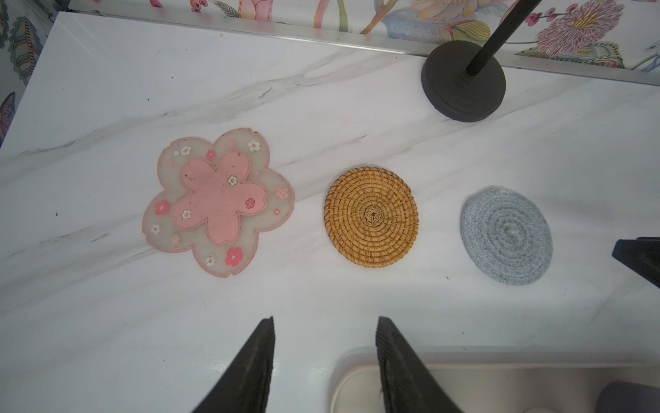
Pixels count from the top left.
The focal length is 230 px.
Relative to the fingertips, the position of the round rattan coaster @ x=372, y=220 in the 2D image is higher.
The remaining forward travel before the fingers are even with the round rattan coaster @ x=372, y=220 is 16 centimeters.
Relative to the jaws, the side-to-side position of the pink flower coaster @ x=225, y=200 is 11 centimeters to the left.
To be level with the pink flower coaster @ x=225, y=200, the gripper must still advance 17 centimeters.
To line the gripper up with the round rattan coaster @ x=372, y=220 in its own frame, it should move 5 centimeters to the right and 5 centimeters down.
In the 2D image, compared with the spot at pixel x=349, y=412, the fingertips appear higher.
